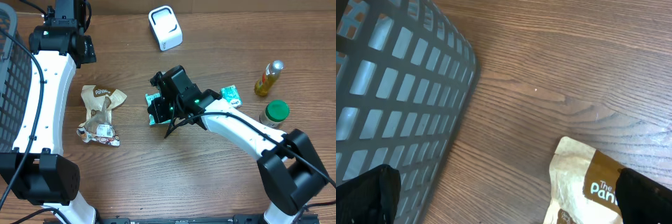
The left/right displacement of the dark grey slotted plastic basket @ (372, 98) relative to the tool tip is 104 mm to the left.
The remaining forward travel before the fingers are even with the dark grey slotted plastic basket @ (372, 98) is 89 mm.
